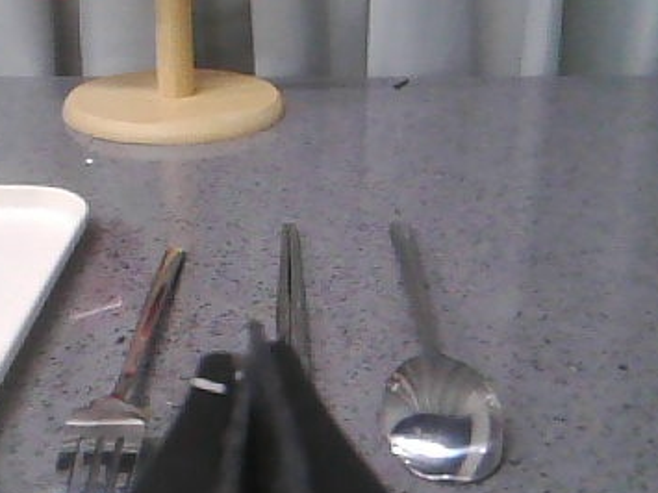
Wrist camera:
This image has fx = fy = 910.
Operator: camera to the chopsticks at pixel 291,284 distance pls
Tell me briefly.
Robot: The distance from the camera to the chopsticks at pixel 291,284 is 15.0 in.
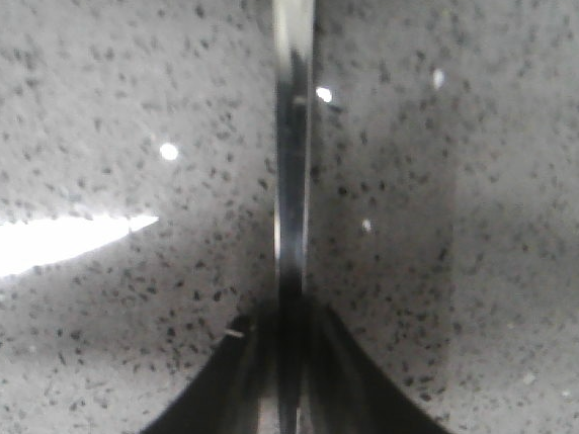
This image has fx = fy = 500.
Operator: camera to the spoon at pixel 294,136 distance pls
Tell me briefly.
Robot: The distance from the camera to the spoon at pixel 294,136 is 4.4 in.
